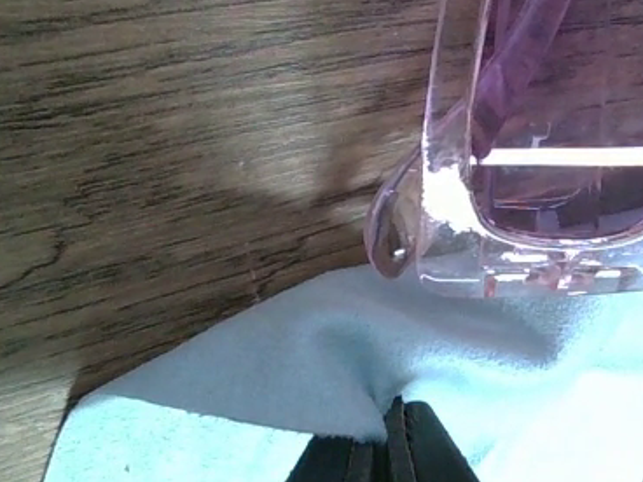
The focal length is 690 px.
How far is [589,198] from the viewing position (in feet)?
0.333

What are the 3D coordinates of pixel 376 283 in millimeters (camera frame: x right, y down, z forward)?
(9, 7, 109)

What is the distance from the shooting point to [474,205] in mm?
90

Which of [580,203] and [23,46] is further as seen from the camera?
[580,203]

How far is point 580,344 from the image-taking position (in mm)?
134

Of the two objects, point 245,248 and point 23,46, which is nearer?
point 23,46

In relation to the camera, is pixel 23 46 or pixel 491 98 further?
pixel 491 98

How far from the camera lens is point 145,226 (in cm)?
9.3

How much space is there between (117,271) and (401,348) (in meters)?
0.045

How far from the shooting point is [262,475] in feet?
0.389

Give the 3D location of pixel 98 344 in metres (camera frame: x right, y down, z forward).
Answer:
(-0.031, 0.014, 0.098)

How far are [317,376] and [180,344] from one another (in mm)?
21

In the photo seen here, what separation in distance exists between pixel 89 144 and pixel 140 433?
4.6cm

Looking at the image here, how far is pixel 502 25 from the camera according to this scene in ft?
0.325

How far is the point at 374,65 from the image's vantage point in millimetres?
95

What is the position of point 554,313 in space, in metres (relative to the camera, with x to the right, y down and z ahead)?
(0.043, 0.013, 0.125)

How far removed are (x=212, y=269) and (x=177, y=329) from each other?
0.034 ft

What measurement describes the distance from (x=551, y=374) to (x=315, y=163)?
2.71 inches

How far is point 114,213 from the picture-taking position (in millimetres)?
91

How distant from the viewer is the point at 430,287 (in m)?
0.101
